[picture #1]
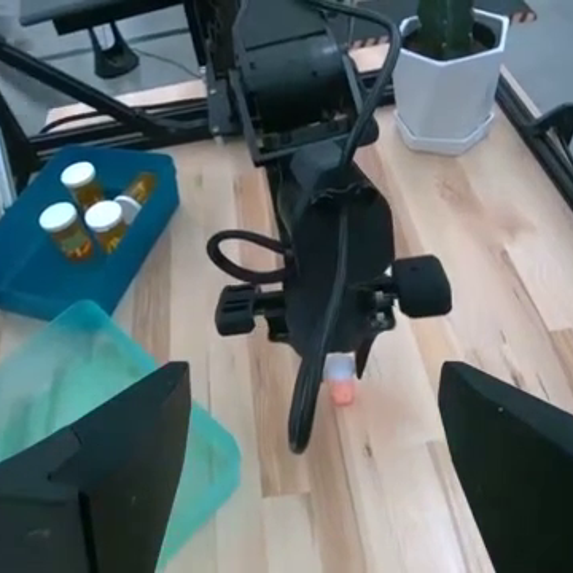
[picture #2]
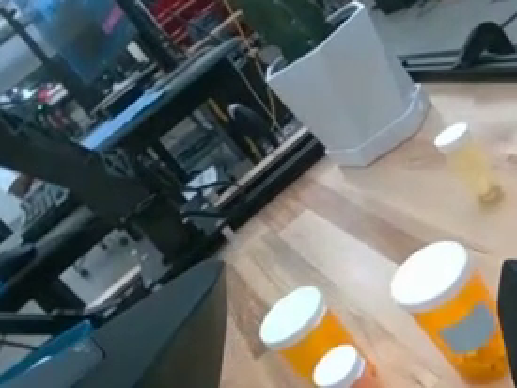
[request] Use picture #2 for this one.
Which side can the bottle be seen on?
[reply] right
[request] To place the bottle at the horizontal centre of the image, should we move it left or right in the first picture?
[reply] right
